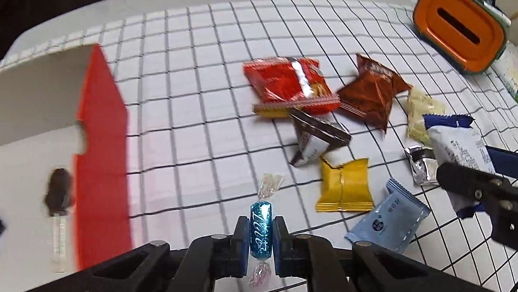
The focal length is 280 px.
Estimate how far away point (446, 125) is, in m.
0.17
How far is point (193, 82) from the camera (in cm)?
33.3
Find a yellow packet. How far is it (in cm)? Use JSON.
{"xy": [344, 191], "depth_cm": 25.8}
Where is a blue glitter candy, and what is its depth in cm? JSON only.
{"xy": [261, 232], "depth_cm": 13.2}
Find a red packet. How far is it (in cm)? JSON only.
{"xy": [286, 84], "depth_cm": 30.0}
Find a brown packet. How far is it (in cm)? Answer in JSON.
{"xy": [319, 136], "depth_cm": 26.1}
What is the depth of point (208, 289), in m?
0.07
